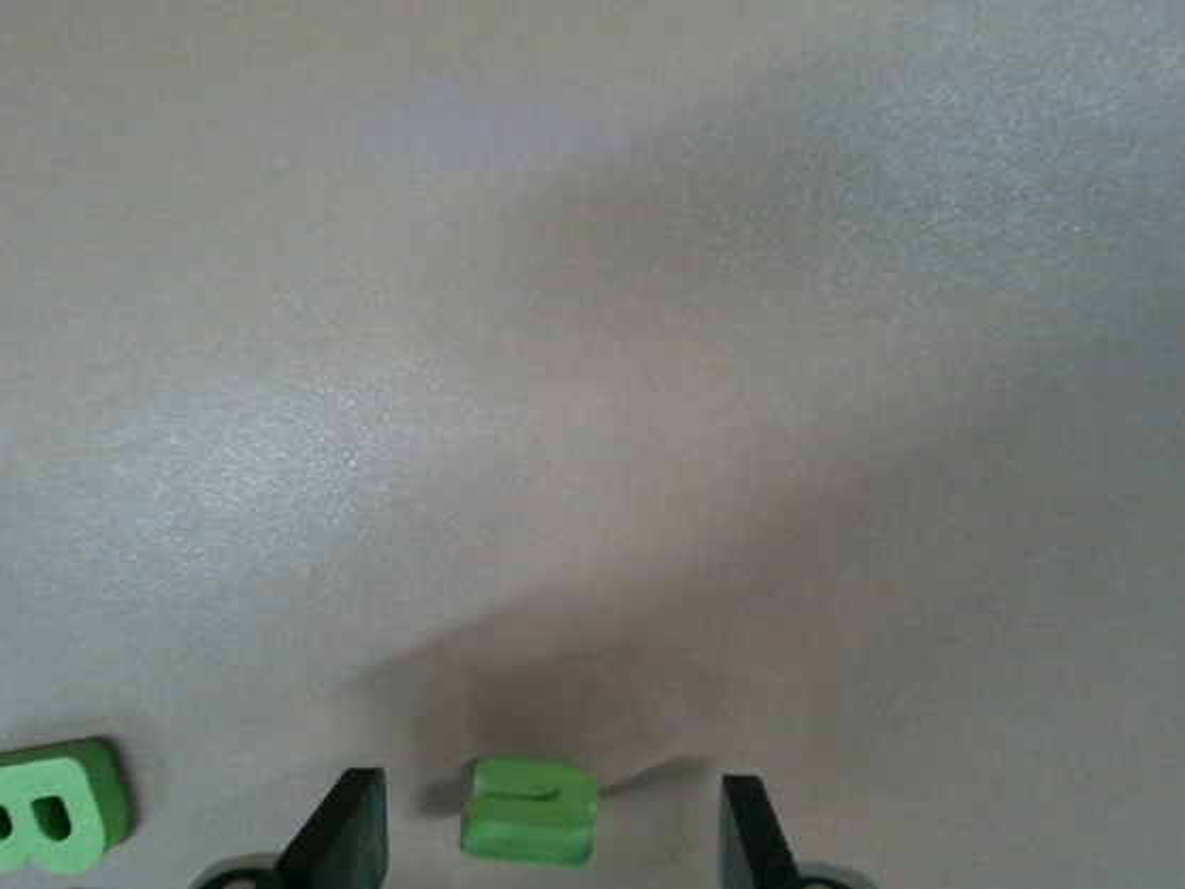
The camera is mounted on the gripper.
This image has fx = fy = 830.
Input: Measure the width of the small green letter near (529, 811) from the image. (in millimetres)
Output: 25 millimetres
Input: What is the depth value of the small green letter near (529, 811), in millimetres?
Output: 153 millimetres
